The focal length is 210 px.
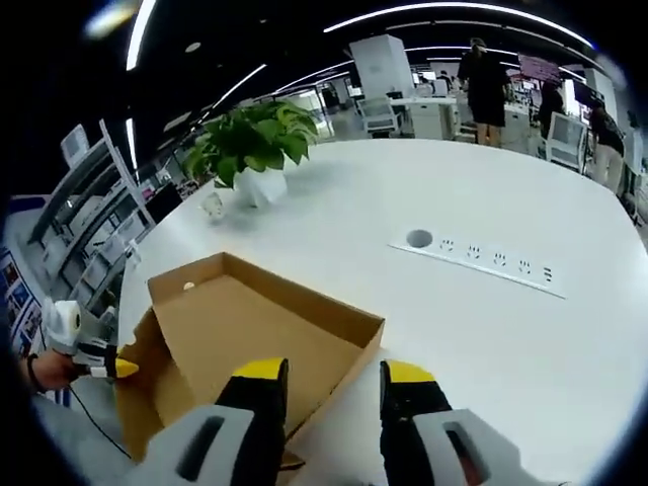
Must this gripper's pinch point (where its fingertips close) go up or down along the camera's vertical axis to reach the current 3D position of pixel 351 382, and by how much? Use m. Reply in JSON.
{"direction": "down", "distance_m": 0.067}

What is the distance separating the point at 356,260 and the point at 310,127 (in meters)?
0.425

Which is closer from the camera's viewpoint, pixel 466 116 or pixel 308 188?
pixel 308 188

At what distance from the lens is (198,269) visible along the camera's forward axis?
310mm

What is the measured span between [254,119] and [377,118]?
273.6 cm

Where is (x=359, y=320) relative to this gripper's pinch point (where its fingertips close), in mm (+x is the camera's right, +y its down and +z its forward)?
(14, 2, 70)

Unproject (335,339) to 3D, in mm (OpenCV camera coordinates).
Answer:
(3, 85, 218)

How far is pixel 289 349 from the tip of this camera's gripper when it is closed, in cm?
9.6

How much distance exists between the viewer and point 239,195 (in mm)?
760

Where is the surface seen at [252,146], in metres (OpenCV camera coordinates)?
(-0.194, -0.274, 0.437)

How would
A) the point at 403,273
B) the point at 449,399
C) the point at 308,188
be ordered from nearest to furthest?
the point at 449,399, the point at 403,273, the point at 308,188

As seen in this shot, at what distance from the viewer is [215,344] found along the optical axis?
18.6 centimetres

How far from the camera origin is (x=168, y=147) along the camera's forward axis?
4048mm

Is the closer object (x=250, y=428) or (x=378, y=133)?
(x=250, y=428)

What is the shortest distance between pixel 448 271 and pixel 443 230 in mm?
89

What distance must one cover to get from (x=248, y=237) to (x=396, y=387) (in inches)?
18.44

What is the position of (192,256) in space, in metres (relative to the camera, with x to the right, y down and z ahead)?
(-0.393, -0.009, 0.508)

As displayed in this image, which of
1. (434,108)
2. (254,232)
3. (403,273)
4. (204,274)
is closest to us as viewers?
(403,273)

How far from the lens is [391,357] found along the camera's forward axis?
200 millimetres

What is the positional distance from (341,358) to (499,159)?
0.692 m

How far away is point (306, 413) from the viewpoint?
0.130 meters

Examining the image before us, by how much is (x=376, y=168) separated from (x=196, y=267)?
1.672 ft

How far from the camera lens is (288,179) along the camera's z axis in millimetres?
701

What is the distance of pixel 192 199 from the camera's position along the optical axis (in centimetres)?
111.9

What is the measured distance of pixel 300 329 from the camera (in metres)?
0.232

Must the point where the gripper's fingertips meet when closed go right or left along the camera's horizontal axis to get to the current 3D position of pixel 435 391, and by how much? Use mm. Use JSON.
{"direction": "right", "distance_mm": 32}

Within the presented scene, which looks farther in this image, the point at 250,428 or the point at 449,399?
the point at 449,399
